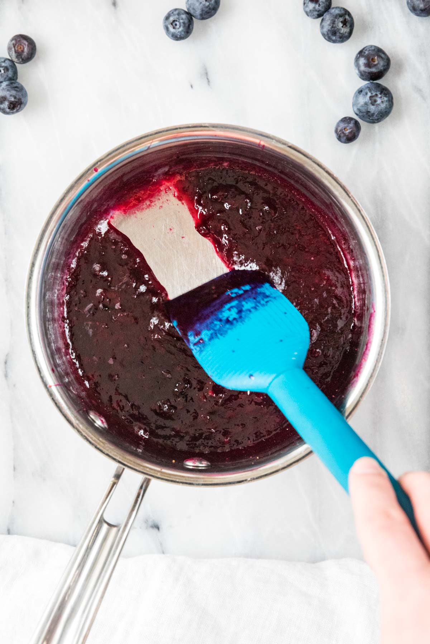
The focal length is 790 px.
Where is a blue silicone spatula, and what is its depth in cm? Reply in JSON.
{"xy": [268, 361], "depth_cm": 33.7}
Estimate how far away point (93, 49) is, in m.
0.408
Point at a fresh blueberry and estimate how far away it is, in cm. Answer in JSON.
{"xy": [372, 102], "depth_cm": 39.4}
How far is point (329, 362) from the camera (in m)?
0.371
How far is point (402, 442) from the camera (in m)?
0.420
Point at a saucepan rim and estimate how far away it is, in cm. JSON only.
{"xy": [180, 136], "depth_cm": 35.7}
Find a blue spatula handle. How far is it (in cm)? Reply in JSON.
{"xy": [325, 430], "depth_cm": 29.5}
